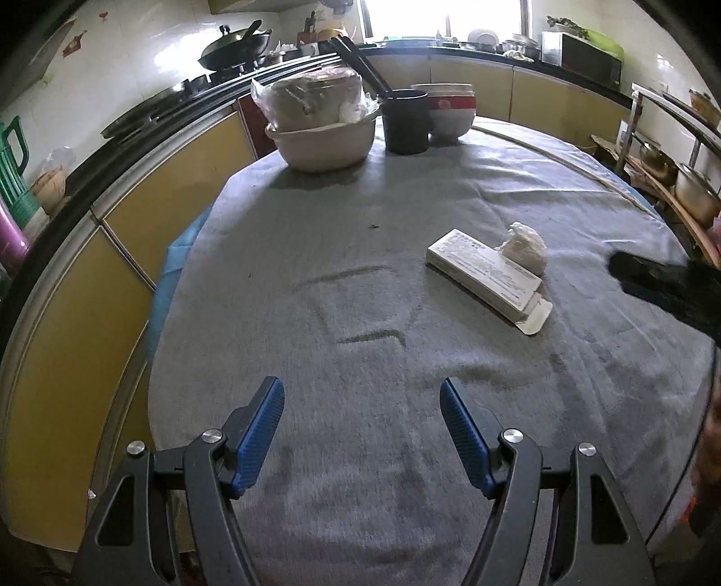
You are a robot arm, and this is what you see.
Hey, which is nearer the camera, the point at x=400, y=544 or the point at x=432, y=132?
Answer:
The point at x=400, y=544.
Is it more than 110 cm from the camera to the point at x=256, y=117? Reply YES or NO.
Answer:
NO.
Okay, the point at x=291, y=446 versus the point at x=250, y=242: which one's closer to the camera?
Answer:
The point at x=291, y=446.
